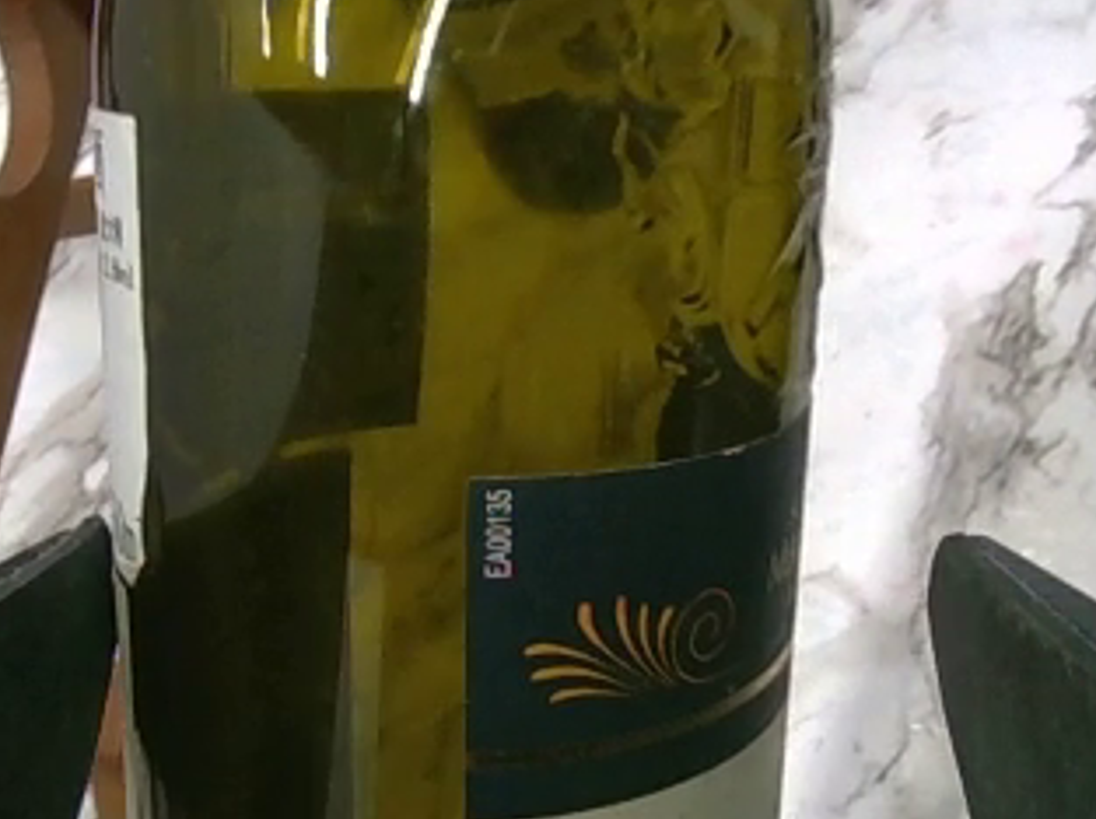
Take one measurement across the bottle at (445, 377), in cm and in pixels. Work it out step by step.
True size ≈ 6.6 cm
Opposite edges: (110, 377), (807, 377)
Size in the image = 807 − 110 = 697 px
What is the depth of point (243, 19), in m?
0.11
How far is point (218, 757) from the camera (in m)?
0.13
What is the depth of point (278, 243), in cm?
11.2
